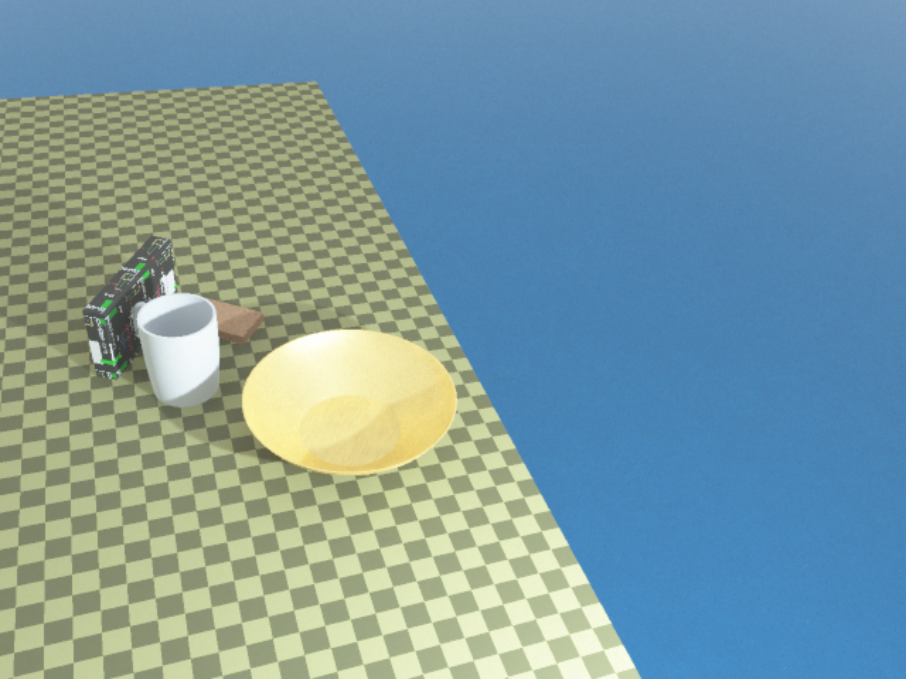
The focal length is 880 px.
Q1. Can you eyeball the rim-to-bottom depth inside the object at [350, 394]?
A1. 51 mm.

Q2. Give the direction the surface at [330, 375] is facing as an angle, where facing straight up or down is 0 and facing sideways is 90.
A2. 37°.

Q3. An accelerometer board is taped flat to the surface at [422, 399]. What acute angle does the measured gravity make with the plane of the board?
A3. 51°.

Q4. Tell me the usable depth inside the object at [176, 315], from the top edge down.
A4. 97 mm.

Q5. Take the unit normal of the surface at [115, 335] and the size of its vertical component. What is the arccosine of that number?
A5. 89°.

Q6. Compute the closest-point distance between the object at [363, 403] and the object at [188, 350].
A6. 50 mm.

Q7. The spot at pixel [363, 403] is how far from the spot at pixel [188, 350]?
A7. 200 mm.

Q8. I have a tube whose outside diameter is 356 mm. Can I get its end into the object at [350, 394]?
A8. No.

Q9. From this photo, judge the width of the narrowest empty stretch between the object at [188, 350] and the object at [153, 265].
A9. 5 mm.

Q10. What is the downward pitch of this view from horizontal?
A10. 38°.

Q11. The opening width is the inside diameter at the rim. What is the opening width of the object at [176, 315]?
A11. 76 mm.

